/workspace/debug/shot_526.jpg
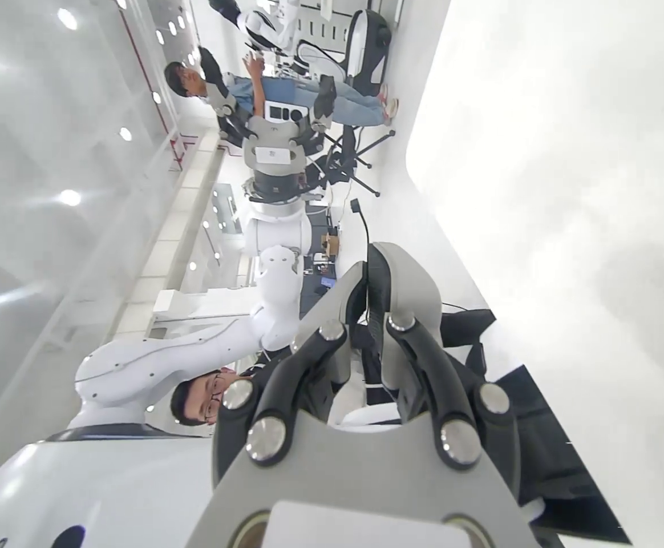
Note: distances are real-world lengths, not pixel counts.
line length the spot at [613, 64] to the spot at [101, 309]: 540.1 cm.
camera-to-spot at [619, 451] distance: 17.2 cm.
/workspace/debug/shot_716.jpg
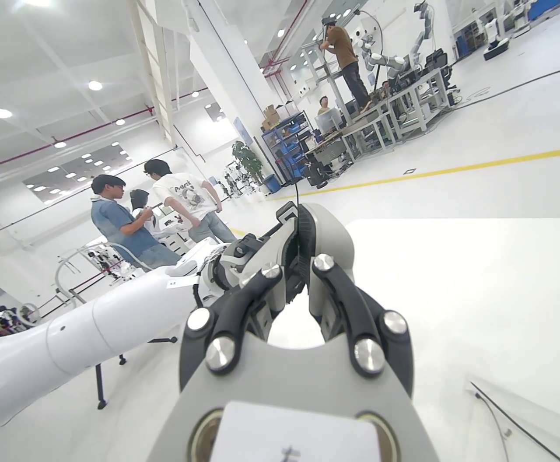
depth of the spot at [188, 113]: 620.3 cm.
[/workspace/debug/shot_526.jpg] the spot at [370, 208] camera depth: 299.8 cm.
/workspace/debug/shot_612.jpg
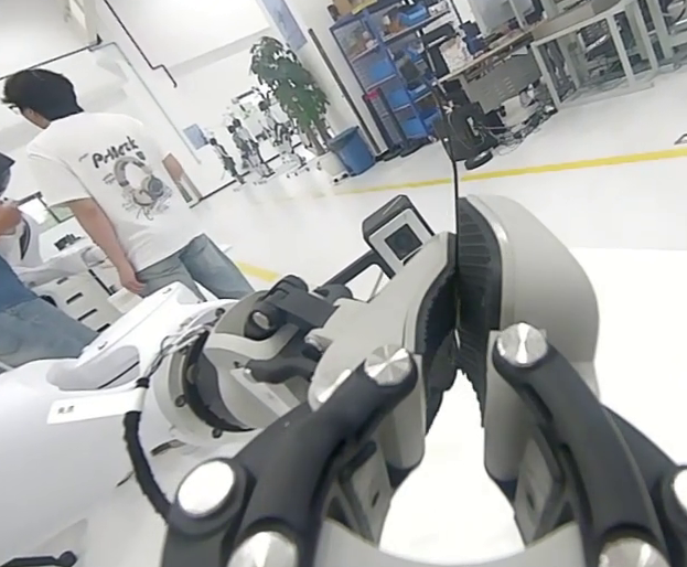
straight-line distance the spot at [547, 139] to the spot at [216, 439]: 363.8 cm.
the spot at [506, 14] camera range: 378.3 cm.
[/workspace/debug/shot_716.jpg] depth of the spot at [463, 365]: 26.6 cm.
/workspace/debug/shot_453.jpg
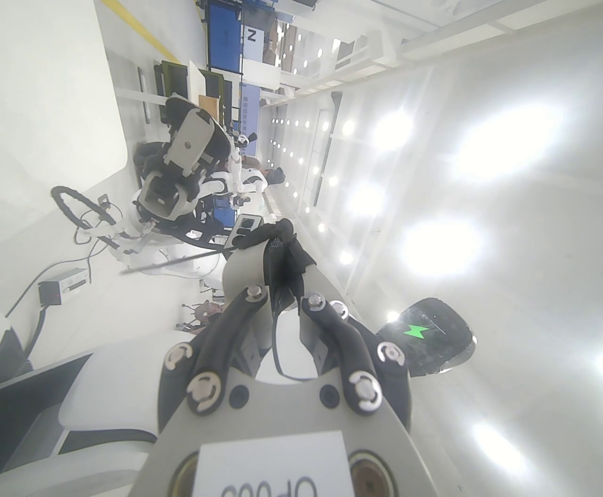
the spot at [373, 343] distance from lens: 7.8 cm.
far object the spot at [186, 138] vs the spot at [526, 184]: The spot at [526, 184].
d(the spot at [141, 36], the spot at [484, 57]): 471.8 cm.
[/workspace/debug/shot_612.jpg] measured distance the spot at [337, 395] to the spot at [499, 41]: 436.9 cm.
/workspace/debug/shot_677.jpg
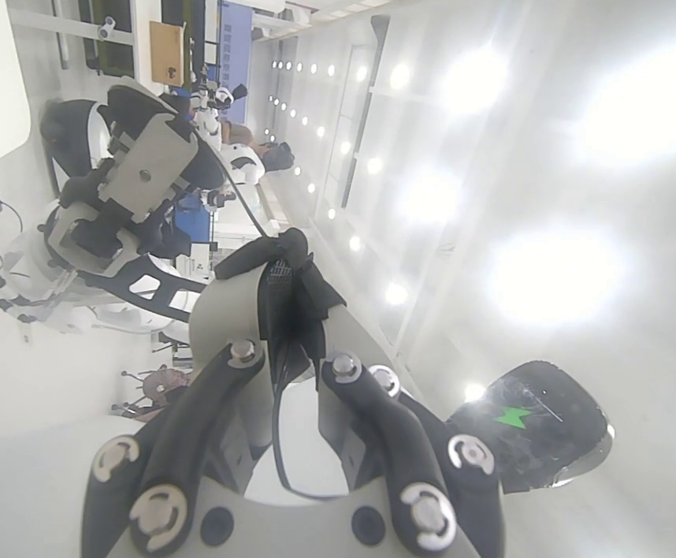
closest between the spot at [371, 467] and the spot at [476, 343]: The spot at [371, 467].
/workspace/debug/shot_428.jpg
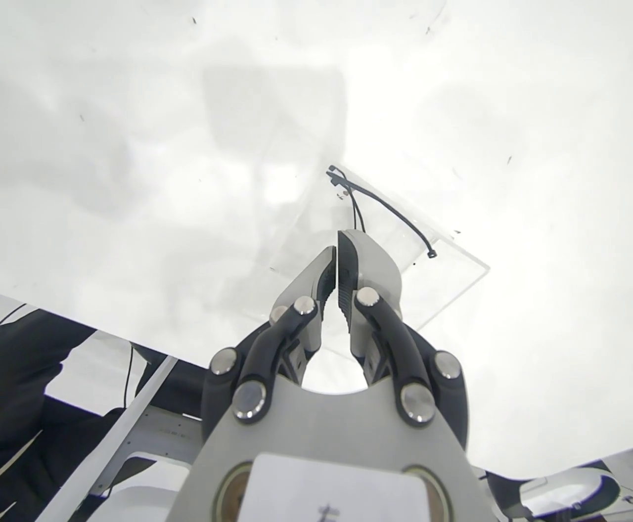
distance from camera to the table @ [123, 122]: 11.3 cm.
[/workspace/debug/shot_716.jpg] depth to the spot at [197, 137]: 635.4 cm.
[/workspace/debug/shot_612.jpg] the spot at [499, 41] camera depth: 372.4 cm.
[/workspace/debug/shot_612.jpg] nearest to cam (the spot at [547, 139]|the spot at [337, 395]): The spot at [337, 395].
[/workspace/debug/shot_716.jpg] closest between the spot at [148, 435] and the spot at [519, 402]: The spot at [519, 402].
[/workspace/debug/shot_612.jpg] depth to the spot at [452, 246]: 11.1 cm.
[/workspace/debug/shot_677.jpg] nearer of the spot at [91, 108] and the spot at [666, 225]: The spot at [91, 108].
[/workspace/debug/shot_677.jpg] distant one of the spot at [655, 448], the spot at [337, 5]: The spot at [337, 5].
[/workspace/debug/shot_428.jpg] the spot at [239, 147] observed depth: 11.9 cm.
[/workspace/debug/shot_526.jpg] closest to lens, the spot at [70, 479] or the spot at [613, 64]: The spot at [613, 64].
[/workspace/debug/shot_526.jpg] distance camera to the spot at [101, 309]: 423.1 cm.
